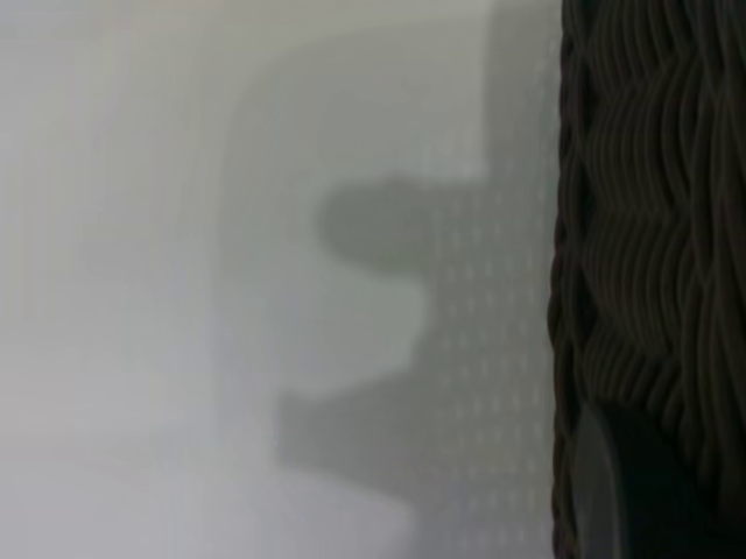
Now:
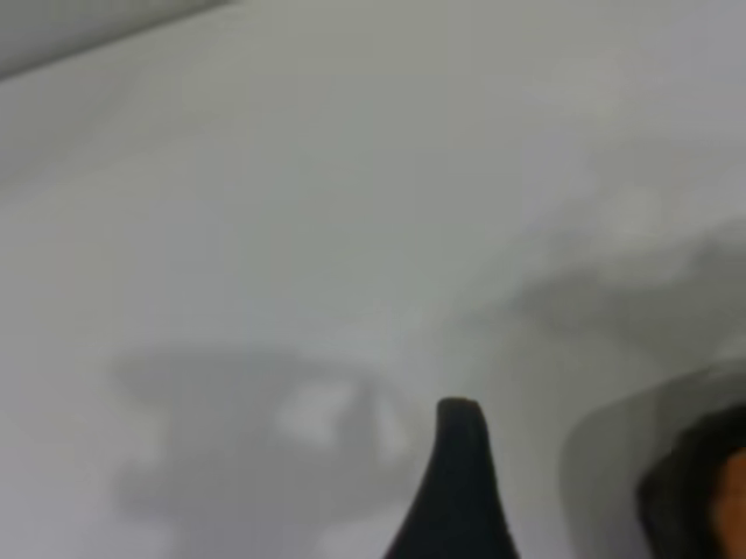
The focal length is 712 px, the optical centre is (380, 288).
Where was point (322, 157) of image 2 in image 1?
[328, 32]
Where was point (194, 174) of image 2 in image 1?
[128, 100]
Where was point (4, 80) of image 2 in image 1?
out of view
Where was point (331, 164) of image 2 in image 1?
[346, 41]
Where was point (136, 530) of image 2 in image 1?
out of view
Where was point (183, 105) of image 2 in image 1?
out of view
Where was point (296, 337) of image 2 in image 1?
[324, 348]
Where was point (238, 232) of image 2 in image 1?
[210, 187]
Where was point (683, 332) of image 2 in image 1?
out of view
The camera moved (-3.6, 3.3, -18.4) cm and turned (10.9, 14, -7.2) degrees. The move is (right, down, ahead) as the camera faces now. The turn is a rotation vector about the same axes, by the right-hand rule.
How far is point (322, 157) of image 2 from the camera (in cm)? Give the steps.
In image 1: (328, 32)
Lens distortion: small
Corrected for the turn = (328, 32) rotated by (-10.9, -14, 7.2) degrees = (178, 154)
Parallax in x = 178 - 322 = -144 px
Pixels from centre = 178 - 380 = -202 px
Depth = (focal length * move right - pixels from centre * move ahead) / parallax = (712 * (-3.6) - (-202) * (-18.4)) / (-144) = (-2563.2 - 3716.8) / (-144) = -6280 / (-144) = 43.6 cm
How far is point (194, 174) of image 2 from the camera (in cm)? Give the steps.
In image 1: (128, 100)
Lens distortion: small
Corrected for the turn = (128, 100) rotated by (-10.9, -14, 7.2) degrees = (-56, 182)
Parallax in x = -56 - 194 = -250 px
Pixels from centre = -56 - 380 = -436 px
Depth = (focal length * move right - pixels from centre * move ahead) / parallax = (712 * (-3.6) - (-436) * (-18.4)) / (-250) = (-2563.2 - 8022.4) / (-250) = -10585.6 / (-250) = 42.3 cm
